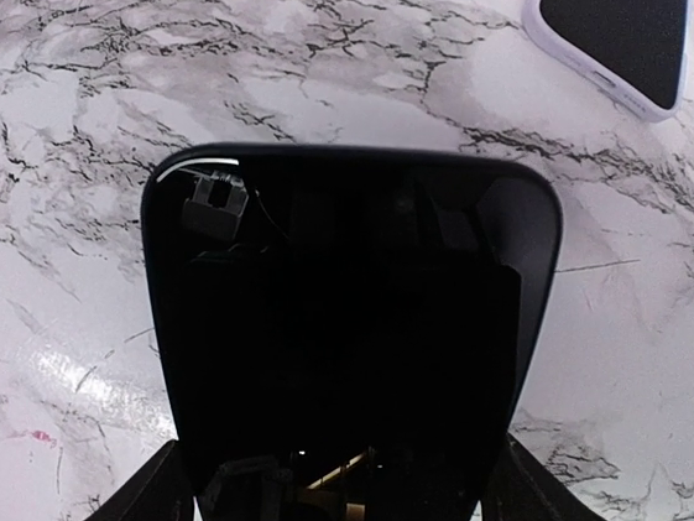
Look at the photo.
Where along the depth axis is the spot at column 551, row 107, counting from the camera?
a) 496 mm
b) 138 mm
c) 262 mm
b) 138 mm
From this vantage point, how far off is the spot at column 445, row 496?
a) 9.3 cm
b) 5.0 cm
a) 9.3 cm
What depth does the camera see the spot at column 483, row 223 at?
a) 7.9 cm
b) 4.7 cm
a) 7.9 cm
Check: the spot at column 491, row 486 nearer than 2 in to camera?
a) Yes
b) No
b) No
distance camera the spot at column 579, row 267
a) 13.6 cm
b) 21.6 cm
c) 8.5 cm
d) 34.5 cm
a) 13.6 cm
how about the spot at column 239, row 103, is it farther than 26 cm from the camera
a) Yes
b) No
b) No
